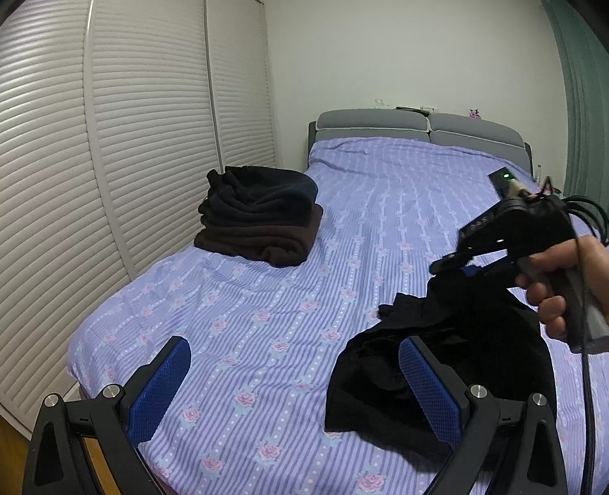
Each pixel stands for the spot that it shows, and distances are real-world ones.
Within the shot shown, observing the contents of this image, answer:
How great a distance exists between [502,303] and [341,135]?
5.990 ft

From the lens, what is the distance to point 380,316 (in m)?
0.330

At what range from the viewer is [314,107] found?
206.8 cm

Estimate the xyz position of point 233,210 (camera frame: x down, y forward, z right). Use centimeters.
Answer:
(-7.7, 50.2, -14.4)

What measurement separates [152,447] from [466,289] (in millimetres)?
401

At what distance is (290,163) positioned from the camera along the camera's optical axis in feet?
7.878

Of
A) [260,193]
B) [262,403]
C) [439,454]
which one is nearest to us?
[439,454]

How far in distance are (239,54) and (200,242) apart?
185.3 cm

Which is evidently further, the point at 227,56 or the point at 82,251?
the point at 227,56

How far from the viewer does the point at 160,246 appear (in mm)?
1144

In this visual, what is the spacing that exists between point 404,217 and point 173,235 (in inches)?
45.03

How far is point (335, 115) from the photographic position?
1.868 meters

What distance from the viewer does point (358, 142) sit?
1.528m

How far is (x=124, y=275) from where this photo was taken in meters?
0.918

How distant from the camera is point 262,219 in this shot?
49.7 centimetres

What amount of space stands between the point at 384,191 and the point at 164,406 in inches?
33.67

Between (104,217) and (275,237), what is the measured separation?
84.0cm

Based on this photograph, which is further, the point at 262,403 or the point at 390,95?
the point at 390,95

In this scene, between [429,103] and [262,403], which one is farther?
[429,103]

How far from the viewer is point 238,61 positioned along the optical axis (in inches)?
61.01

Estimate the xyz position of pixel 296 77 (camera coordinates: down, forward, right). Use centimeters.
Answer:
(-159.8, 198.0, -5.5)

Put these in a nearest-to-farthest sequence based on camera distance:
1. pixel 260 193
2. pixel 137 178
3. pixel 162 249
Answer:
1. pixel 260 193
2. pixel 137 178
3. pixel 162 249

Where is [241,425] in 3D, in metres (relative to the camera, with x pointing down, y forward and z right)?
(0.182, 0.207, -0.064)
